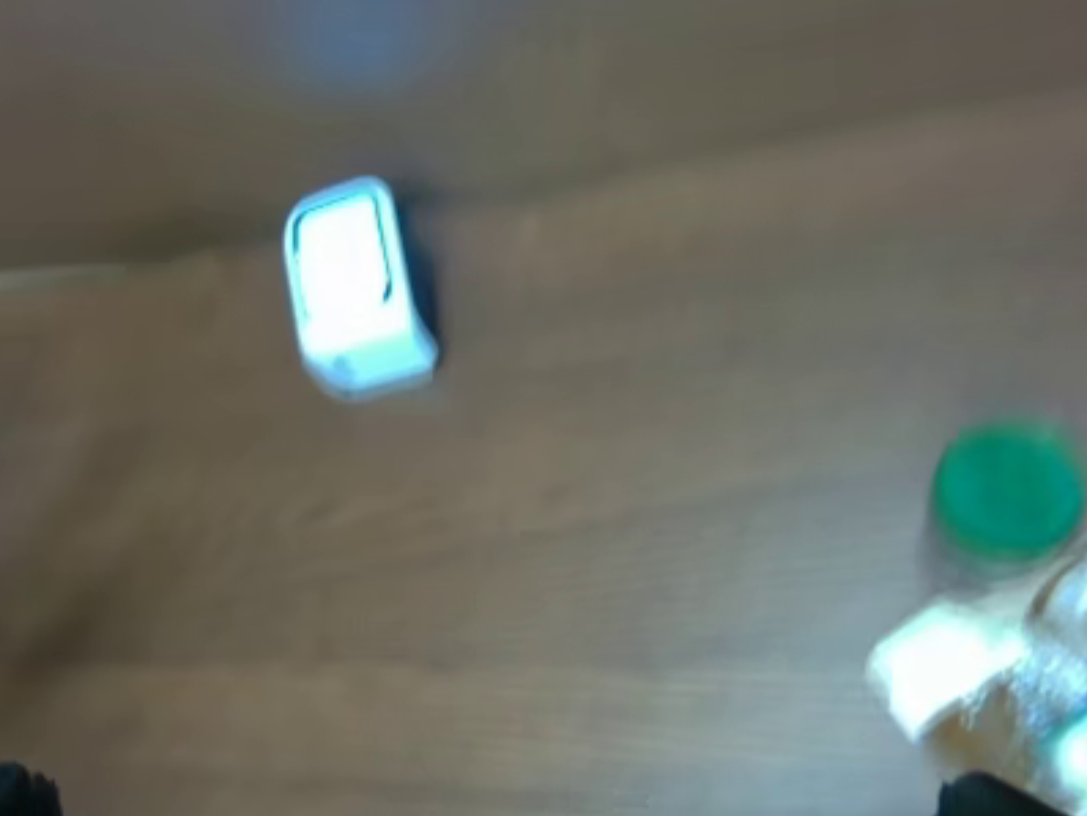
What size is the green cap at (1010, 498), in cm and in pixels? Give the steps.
Real size ~ 6.6 cm
Opposite edges: (1010, 423), (1010, 559)
Size in pixels = 559 - 423 = 136 px
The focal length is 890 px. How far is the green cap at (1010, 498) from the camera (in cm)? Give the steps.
Distance = focal length * real size / size in pixels = 890 * 6.6 / 136 = 43.2 cm
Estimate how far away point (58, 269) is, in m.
0.894
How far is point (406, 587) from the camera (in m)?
0.614
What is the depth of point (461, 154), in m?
0.673
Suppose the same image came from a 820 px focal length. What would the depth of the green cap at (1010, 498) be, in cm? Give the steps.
Distance = focal length * real size / size in pixels = 820 * 6.6 / 136 = 39.8 cm
